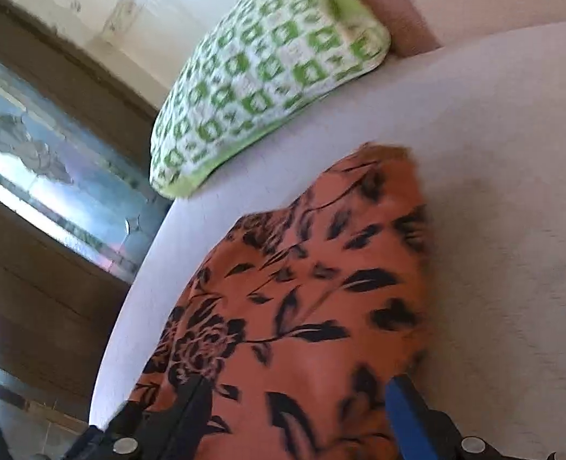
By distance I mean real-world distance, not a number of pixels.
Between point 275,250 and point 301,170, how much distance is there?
0.593 ft

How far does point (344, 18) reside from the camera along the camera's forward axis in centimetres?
43.7

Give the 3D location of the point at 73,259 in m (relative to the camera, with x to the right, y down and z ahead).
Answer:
(-0.627, 0.061, 0.858)

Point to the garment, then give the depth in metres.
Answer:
(306,342), 0.175 metres

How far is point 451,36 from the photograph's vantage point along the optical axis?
43.2 centimetres

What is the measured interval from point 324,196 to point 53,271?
90.5cm

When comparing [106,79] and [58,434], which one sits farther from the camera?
[106,79]

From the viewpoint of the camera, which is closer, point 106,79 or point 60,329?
point 60,329

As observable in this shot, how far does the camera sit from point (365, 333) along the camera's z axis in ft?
0.527

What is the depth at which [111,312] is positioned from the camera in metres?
0.910

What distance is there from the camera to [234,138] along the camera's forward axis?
0.559m

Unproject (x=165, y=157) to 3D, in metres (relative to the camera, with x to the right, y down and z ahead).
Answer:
(-0.220, -0.144, 0.599)

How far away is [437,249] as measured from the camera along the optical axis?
0.230m

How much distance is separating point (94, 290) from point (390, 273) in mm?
956

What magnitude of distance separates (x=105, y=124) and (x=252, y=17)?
754mm

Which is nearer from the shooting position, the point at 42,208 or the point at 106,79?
the point at 42,208

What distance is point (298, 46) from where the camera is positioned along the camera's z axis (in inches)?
17.81

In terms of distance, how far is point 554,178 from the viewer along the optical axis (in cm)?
19.1
